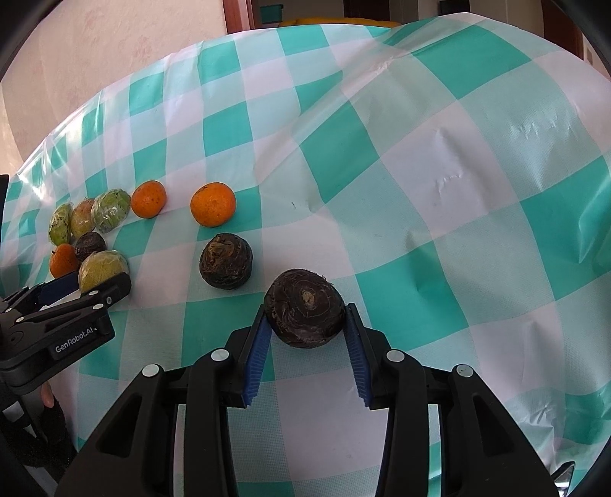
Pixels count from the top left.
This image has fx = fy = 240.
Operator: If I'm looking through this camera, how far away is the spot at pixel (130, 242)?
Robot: 19.0 cm.
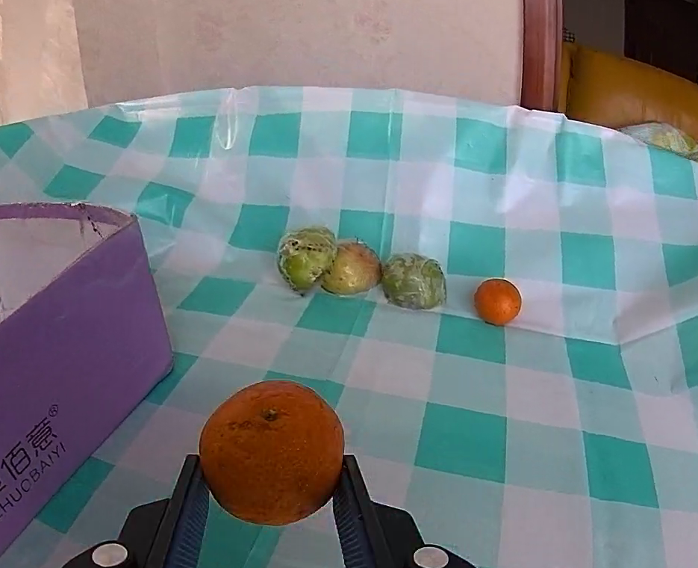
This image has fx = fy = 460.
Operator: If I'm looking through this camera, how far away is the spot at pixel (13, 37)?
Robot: 74.2 cm.
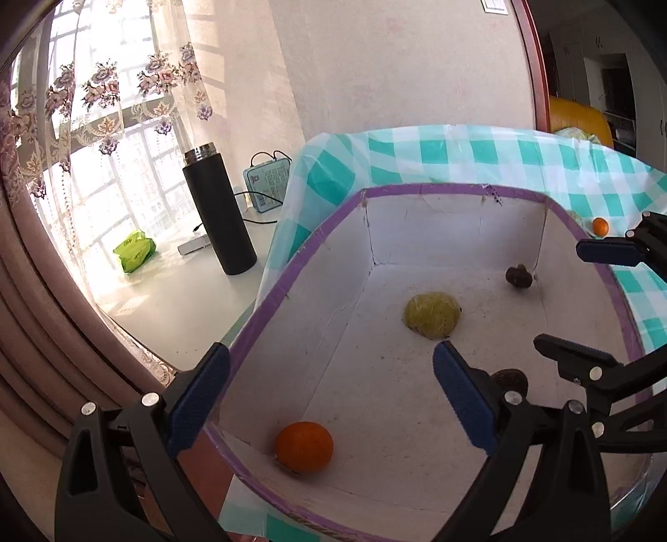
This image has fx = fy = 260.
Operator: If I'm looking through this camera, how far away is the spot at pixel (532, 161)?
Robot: 37.9 cm.
